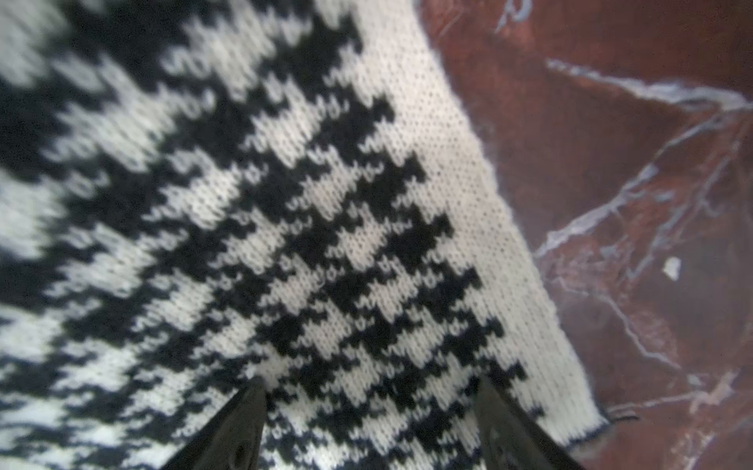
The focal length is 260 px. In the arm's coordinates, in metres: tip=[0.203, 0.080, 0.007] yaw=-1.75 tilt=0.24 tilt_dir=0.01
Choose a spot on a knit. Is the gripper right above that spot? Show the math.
Knit: pixel (255, 214)
Going straight down, the gripper lands at: (369, 387)
Offset right in the image ≈ -0.033 m
Offset up in the image ≈ 0.059 m
Image right, in the arm's axes = (cos(yaw), sin(yaw)) = (cos(-1.75), sin(-1.75)) = (-0.178, -0.984)
Image up, in the arm's axes = (-sin(yaw), cos(yaw)) = (0.984, -0.178)
Move = offset right × image right + offset up × image up = -0.033 × (-0.178, -0.984) + 0.059 × (0.984, -0.178) = (0.064, 0.022) m
Goal = tip + move = (0.203, 0.080) + (0.064, 0.022) = (0.267, 0.102) m
Distance to move = √(0.064² + 0.022²) = 0.068 m
Lined up (within 0.02 m)? 0.068 ≥ 0.02, so no
